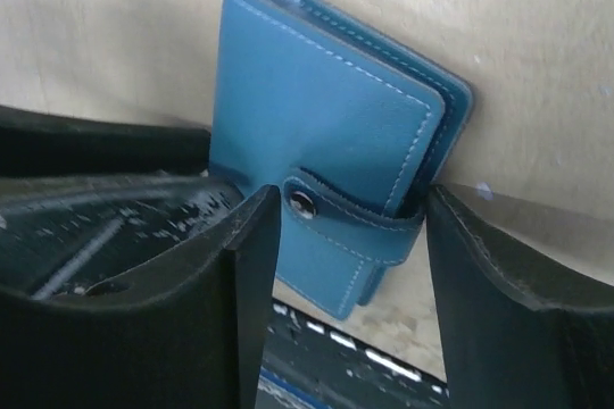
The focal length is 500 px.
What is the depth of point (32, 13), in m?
0.236
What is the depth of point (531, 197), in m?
0.136
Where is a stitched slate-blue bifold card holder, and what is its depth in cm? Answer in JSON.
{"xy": [342, 110], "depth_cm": 13.4}
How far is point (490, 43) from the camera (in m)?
0.122
